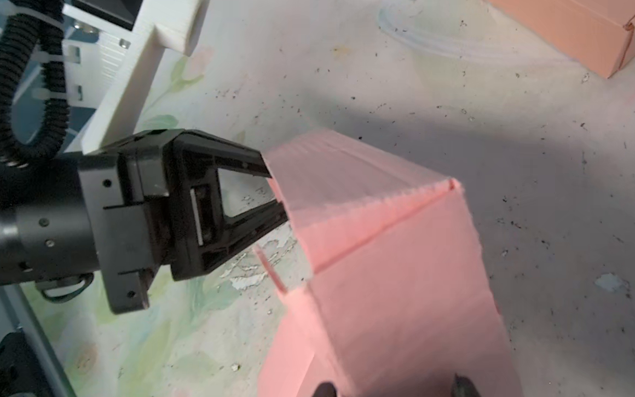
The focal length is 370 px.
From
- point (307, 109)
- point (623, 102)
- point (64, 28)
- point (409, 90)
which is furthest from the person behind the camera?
point (307, 109)

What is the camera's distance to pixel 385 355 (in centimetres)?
8.5

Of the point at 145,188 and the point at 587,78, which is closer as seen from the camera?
the point at 145,188

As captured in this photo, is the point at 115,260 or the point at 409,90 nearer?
the point at 115,260

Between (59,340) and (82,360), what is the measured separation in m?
0.042

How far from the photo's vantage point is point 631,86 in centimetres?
21.8

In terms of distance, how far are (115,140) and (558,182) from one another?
0.844 ft

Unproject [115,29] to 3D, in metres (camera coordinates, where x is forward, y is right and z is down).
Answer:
(0.187, -0.088, -0.072)

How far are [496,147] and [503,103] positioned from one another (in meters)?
0.035

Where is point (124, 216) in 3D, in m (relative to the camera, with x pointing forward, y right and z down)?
(0.170, -0.076, 0.006)

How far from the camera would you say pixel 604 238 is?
202 millimetres

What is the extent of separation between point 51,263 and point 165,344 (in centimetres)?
17.5

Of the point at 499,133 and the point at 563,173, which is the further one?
the point at 499,133

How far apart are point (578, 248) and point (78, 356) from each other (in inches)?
17.01

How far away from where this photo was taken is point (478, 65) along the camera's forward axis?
282 millimetres

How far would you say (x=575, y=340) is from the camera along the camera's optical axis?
0.195 metres

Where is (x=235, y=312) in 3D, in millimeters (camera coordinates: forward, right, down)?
(323, -62, 86)

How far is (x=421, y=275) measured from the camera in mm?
84

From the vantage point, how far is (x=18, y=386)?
403 mm

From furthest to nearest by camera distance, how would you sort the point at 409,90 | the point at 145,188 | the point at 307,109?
1. the point at 307,109
2. the point at 409,90
3. the point at 145,188

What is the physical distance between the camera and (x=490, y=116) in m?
0.263

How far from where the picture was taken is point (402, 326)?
8.5 centimetres

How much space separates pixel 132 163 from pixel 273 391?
7.26 inches
